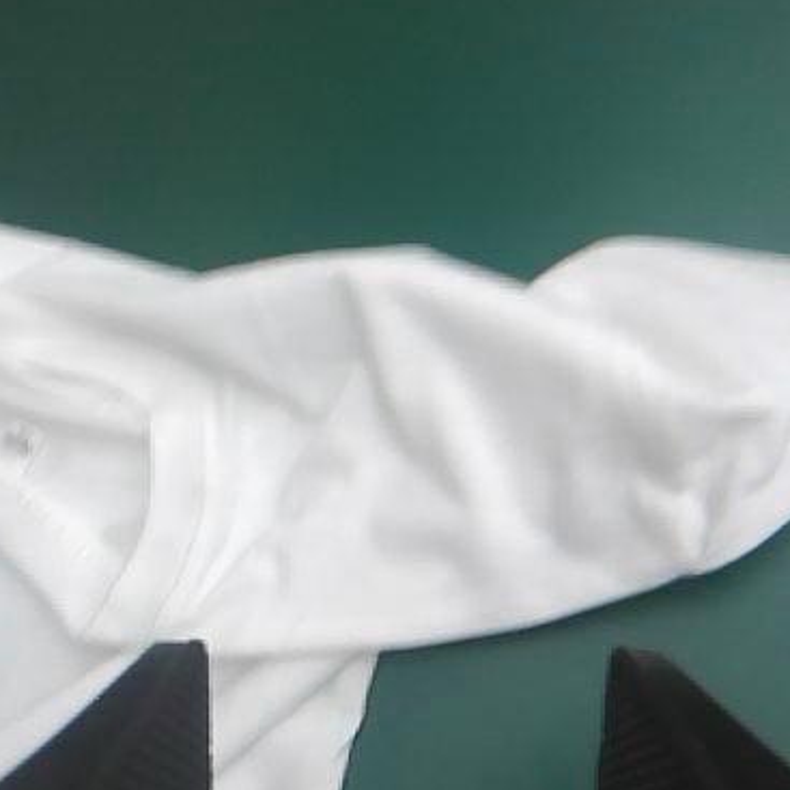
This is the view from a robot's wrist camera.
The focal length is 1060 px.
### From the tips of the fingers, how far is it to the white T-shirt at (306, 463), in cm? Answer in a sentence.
The fingertips are 23.8 cm from the white T-shirt.

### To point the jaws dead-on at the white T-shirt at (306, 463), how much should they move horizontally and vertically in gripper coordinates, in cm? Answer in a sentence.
It's 3.1 cm to the left and 6.0 cm down in the gripper's frame.

